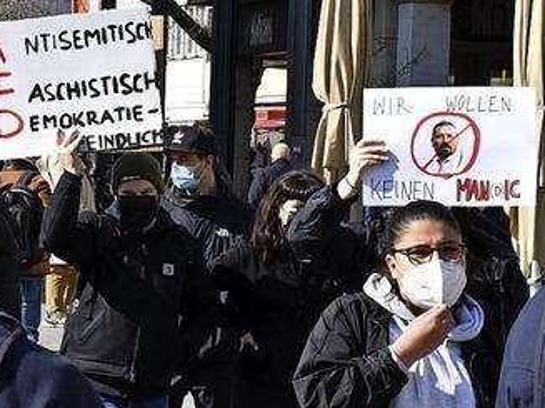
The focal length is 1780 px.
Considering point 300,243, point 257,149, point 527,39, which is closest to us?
point 300,243

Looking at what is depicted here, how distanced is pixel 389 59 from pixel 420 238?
22.4 m

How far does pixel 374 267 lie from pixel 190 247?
79 centimetres

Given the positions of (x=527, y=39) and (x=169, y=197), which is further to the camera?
(x=527, y=39)

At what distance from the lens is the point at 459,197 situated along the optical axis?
774 centimetres

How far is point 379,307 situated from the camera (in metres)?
5.45

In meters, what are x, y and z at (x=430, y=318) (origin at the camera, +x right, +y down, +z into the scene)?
(0.47, 0.34, 5.28)

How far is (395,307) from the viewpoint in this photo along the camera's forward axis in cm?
541

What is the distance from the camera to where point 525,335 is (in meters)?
3.31

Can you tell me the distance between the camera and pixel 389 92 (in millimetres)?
7736

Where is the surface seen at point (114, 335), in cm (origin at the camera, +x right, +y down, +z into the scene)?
(-66, 55, 738)

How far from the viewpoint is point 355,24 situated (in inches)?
592

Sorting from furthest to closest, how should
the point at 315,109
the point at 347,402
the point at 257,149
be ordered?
the point at 257,149
the point at 315,109
the point at 347,402

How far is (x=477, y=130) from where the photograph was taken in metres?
7.98

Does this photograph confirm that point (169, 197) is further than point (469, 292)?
Yes

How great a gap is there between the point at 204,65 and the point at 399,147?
45.0m

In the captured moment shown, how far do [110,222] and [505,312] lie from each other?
7.62 ft

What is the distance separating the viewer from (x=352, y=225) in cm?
816

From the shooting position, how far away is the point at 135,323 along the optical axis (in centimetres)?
741

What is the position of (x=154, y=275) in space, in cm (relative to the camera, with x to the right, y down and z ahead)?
(-50, 30, 750)

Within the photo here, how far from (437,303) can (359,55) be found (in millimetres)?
9648

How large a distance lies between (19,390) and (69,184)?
5220mm

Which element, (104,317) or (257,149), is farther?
(257,149)
